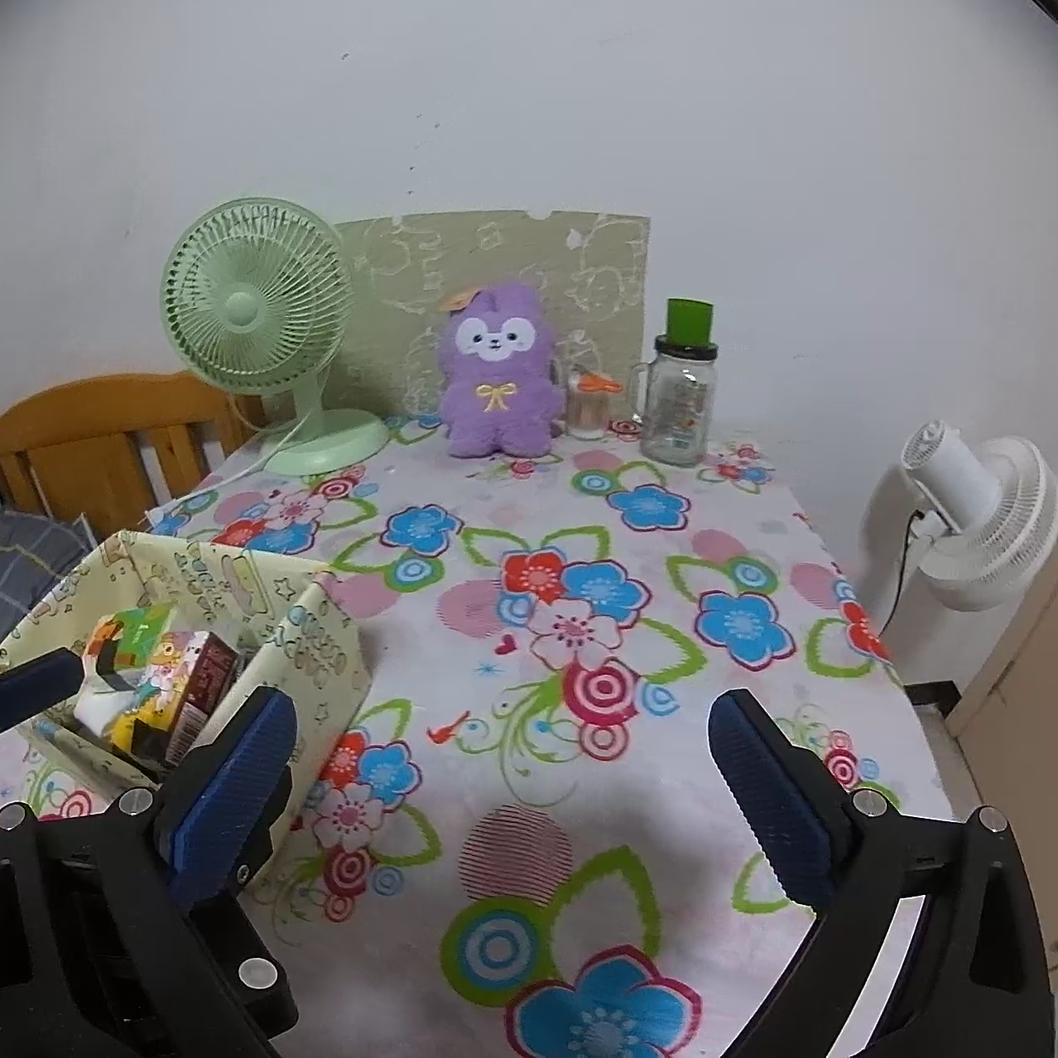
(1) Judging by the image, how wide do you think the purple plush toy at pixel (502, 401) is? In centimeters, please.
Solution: roughly 12.2 centimeters
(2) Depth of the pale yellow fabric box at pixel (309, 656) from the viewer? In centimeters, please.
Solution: roughly 23.6 centimeters
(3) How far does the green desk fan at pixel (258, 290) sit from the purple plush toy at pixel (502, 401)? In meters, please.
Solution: roughly 0.289 meters
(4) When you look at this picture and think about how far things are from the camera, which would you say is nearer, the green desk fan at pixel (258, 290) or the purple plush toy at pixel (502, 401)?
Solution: the green desk fan
